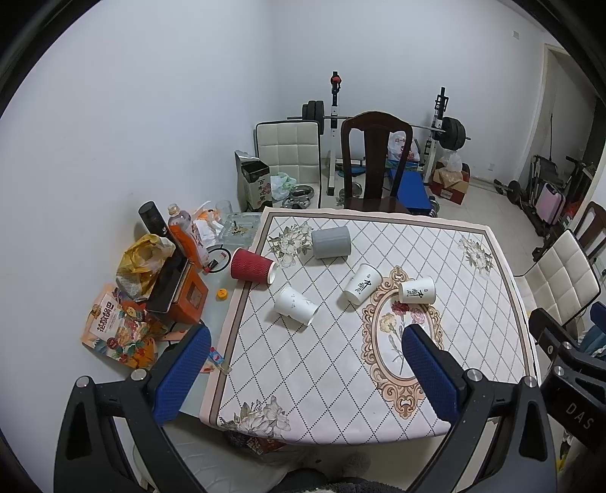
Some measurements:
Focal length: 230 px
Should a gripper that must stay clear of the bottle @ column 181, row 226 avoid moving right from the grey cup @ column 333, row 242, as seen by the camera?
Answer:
no
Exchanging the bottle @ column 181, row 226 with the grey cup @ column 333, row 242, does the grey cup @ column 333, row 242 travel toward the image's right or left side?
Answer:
left
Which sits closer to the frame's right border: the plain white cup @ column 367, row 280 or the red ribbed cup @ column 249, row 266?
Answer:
the plain white cup
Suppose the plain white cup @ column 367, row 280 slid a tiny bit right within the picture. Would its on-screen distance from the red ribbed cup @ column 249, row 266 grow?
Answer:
yes
